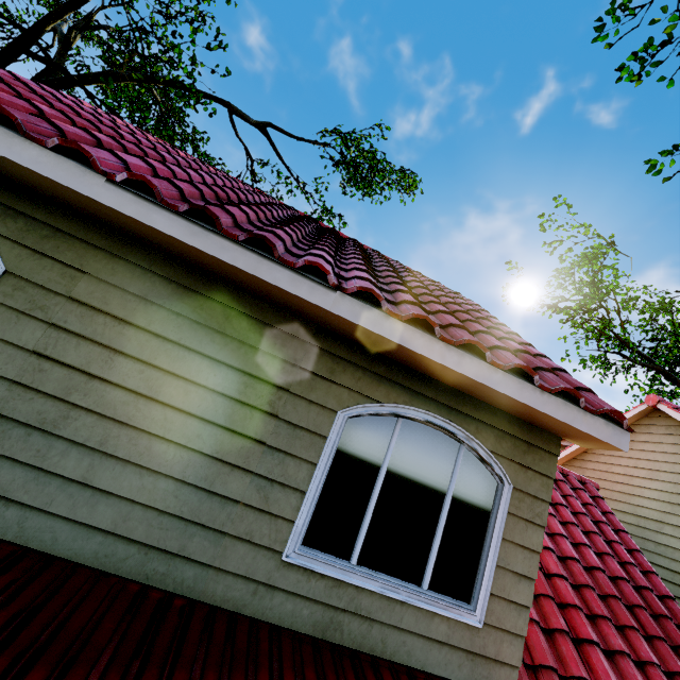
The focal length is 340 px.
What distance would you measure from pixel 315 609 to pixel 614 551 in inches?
276

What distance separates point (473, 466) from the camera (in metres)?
3.52

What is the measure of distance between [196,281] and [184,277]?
0.10m

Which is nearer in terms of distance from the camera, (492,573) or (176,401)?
(176,401)

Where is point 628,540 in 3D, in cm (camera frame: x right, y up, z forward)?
(601, -417, 709)

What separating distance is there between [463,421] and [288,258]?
2400 mm

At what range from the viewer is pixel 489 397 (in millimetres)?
3457

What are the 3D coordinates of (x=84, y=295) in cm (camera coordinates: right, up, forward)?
(-216, 37, 287)

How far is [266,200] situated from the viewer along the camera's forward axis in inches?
247

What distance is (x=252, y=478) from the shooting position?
2.92 meters

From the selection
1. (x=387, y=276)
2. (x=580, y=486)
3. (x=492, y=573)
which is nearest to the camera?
(x=492, y=573)

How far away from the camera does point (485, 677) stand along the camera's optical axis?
3070mm

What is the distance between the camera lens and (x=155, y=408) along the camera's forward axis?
2.85 meters

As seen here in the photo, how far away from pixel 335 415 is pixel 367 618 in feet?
5.69

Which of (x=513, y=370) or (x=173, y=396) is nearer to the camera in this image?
(x=173, y=396)

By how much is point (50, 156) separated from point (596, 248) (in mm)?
20796

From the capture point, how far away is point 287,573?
2842mm

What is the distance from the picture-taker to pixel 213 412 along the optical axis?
2943mm

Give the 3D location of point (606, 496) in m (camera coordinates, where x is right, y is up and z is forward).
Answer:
(7.74, -4.56, 9.88)

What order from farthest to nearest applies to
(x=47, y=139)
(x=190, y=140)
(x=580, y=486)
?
(x=190, y=140) → (x=580, y=486) → (x=47, y=139)

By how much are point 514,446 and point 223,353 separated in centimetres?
314

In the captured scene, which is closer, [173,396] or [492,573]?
[173,396]

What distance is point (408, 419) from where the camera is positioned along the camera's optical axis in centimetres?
342
